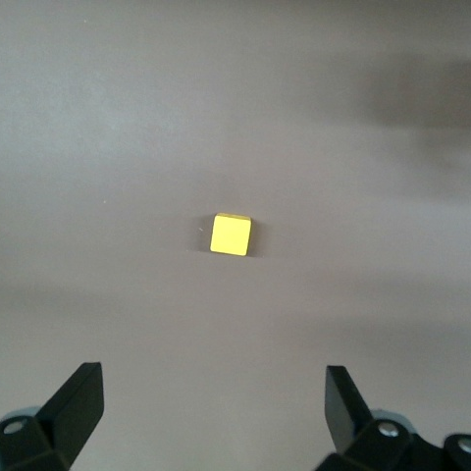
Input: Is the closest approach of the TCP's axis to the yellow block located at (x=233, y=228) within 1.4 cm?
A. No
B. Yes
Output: A. No
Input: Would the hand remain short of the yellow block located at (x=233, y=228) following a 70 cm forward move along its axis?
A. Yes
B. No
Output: B. No
